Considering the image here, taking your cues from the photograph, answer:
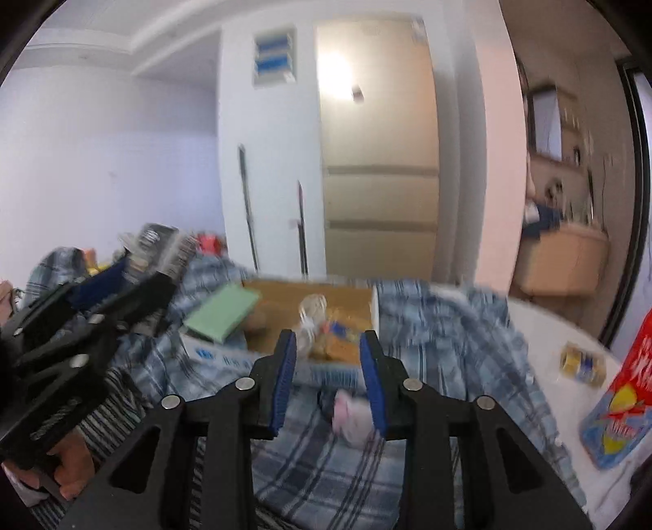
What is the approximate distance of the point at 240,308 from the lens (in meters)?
0.309

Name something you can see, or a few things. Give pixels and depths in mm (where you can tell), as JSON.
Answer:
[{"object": "small gold packet", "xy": [583, 363]}, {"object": "open cardboard box", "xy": [285, 298], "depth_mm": 427}, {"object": "dark tissue pack", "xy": [157, 245], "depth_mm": 121}, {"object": "blurred white soft toy", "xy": [351, 416], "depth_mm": 194}, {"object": "plaid shirt", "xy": [448, 338], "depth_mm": 309}, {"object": "green sponge", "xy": [222, 312], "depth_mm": 301}]

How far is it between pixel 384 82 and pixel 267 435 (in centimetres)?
118.7

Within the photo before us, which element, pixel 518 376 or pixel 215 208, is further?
pixel 215 208

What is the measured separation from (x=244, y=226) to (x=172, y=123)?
2053 millimetres

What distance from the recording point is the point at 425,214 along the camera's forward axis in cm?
101.3

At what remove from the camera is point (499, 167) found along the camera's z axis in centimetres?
89.5

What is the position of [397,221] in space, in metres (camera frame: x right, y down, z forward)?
(0.321, -0.223, 1.056)

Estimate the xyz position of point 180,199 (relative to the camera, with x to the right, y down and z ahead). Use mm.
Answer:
(-1850, -927, 2738)

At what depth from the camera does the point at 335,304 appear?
16.02 inches

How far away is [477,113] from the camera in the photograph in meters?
0.906

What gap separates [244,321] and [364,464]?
0.762 ft

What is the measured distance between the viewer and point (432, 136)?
0.879 meters

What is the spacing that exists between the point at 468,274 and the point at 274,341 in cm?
124.7

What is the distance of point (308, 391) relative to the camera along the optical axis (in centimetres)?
25.1

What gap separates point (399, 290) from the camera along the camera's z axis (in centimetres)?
46.8

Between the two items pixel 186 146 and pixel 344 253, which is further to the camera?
pixel 186 146

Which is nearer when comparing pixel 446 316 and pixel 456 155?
pixel 446 316
